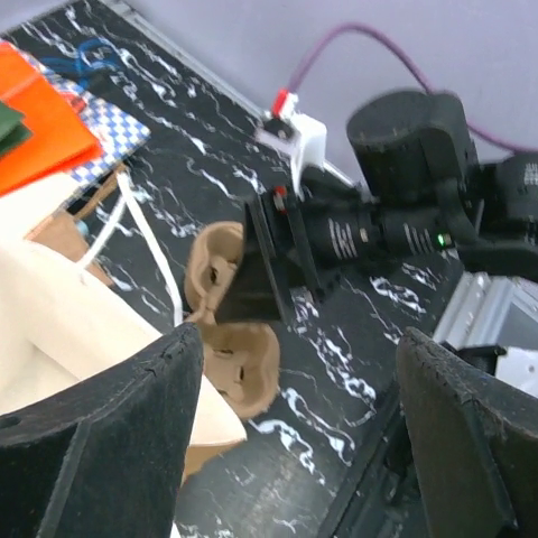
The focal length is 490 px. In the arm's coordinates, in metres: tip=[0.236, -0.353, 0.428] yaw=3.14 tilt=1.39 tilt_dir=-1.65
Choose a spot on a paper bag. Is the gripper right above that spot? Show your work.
Paper bag: pixel (42, 327)
Where the gripper would land: (151, 475)
Offset right in the image ≈ -0.116 m
Offset up in the image ≈ 0.099 m
Image right, in the arm's axes = (cos(yaw), sin(yaw)) = (cos(3.14), sin(3.14)) = (-1.000, 0.002)
Image up, in the arm's axes = (-sin(yaw), cos(yaw)) = (-0.002, -1.000)
Move = offset right × image right + offset up × image up = -0.116 × (-1.000, 0.002) + 0.099 × (-0.002, -1.000) = (0.116, -0.099) m
Goal = tip + move = (0.236, -0.353) + (0.116, -0.099) = (0.352, -0.452) m
Length of the move = √(0.116² + (-0.099)²) = 0.153 m
Lined up (within 0.02 m)? 0.153 ≥ 0.02, so no
